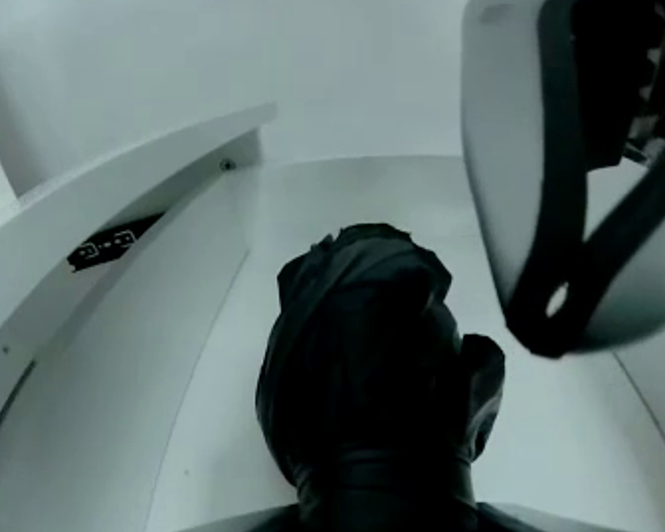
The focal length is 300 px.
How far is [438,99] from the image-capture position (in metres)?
0.43

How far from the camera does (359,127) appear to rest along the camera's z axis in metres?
0.46

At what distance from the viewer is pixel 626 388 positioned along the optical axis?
0.15 m

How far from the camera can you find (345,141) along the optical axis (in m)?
0.46

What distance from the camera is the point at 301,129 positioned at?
461 mm

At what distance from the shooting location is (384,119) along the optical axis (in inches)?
17.88

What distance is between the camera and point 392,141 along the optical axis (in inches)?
18.19

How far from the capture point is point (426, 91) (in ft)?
1.41

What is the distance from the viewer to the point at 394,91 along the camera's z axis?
0.44 metres
